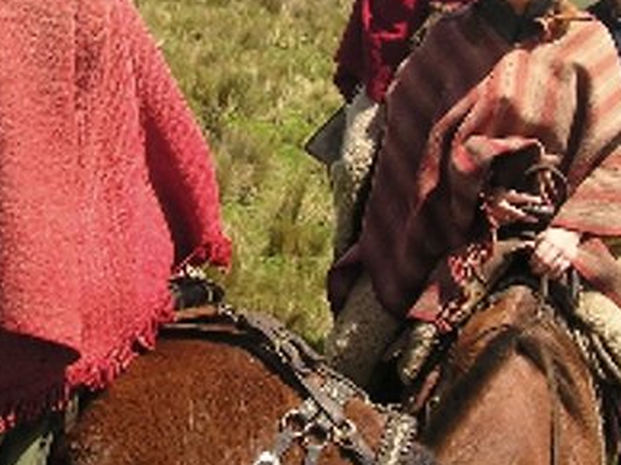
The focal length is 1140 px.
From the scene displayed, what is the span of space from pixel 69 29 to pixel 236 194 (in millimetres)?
7621

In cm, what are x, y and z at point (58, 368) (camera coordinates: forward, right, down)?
(250, -55, 29)

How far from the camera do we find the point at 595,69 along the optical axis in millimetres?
4496

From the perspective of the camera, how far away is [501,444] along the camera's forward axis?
3690 millimetres

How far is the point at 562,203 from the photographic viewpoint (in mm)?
4540

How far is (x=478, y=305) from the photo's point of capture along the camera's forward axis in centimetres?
437

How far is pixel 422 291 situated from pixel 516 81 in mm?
908

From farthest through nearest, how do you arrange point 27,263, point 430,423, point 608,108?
1. point 608,108
2. point 430,423
3. point 27,263

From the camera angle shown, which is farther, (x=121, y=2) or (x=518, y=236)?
(x=518, y=236)

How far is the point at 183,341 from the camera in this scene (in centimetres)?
285

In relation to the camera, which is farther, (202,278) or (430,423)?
(430,423)

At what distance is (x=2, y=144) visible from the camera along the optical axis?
2241mm

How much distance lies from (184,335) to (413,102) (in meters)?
2.32

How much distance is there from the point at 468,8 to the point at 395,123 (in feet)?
1.91

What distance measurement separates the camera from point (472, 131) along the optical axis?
457 centimetres

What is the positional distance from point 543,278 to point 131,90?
2.22m

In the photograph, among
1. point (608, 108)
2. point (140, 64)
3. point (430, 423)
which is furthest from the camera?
point (608, 108)

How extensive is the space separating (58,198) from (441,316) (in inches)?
89.6

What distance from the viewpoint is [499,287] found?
4449 mm

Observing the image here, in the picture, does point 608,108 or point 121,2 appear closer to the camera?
point 121,2

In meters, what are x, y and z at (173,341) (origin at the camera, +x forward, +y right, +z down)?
(2.85, -0.34, 0.27)

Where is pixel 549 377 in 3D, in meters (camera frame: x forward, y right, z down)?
(3.93, 0.79, 0.47)

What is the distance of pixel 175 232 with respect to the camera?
306 cm
